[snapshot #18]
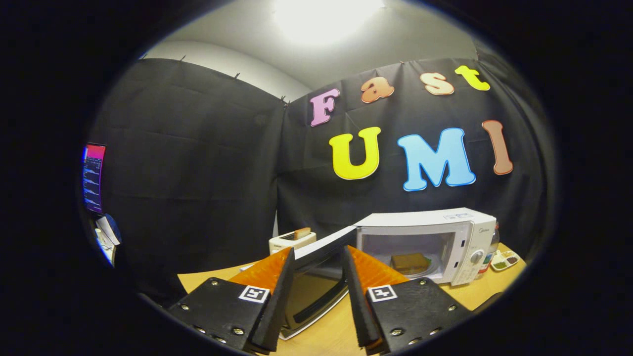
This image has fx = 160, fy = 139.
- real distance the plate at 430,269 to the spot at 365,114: 90 cm
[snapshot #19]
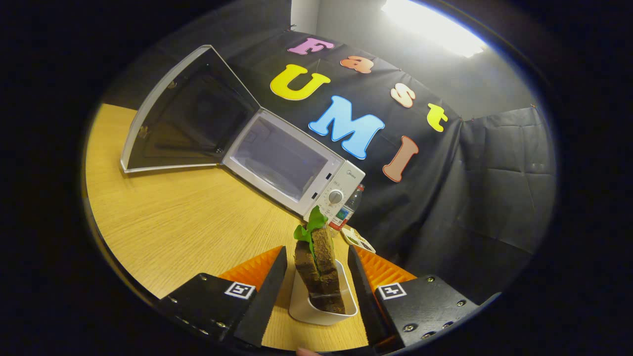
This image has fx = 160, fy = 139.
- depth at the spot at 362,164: 82 cm
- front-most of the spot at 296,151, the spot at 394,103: the spot at 296,151
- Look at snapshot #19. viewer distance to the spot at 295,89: 75 cm
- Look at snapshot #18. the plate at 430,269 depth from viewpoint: 32 cm
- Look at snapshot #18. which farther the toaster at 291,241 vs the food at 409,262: the toaster
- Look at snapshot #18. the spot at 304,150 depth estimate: 105 cm
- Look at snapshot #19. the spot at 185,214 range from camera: 16 cm
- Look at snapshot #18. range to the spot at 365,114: 83 cm
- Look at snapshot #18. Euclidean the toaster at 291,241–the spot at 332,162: 56 cm
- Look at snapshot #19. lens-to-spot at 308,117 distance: 77 cm
